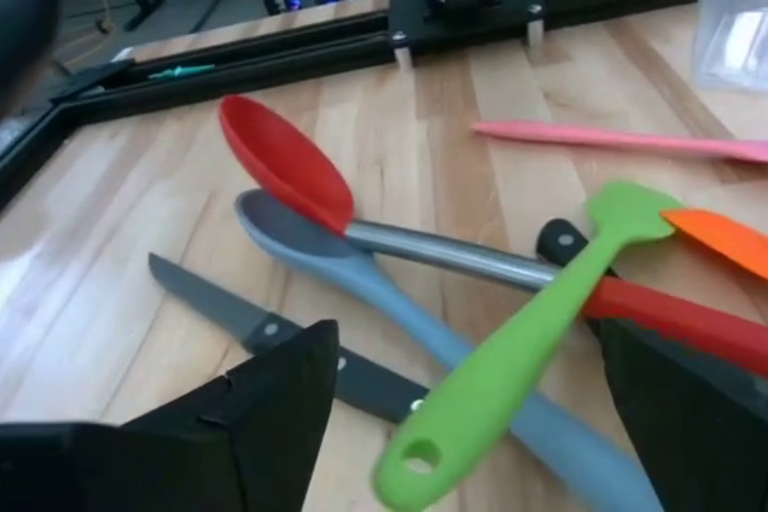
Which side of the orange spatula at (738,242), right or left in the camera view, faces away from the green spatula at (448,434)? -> Right.
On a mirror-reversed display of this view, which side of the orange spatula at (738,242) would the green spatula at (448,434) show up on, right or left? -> Right.
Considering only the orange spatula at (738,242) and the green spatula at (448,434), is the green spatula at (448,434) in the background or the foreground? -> The foreground.
